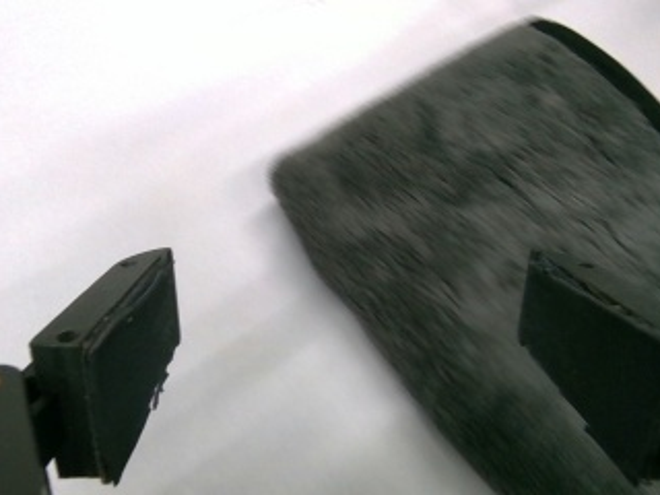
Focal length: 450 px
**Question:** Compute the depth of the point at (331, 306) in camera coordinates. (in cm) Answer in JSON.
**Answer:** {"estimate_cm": 16.1}

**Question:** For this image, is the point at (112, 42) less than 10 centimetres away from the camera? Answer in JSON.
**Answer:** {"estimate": false}

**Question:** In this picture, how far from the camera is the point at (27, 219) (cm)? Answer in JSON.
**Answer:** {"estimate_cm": 15.7}

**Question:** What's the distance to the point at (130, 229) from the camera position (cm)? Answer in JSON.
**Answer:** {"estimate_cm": 16.1}

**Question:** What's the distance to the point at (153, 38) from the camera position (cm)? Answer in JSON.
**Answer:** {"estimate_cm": 20.1}

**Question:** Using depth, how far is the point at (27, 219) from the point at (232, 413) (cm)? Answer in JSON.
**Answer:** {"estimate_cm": 10.3}

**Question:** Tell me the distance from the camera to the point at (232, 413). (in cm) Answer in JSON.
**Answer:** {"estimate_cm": 14.1}

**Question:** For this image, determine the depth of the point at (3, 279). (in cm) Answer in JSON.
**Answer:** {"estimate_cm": 14.7}

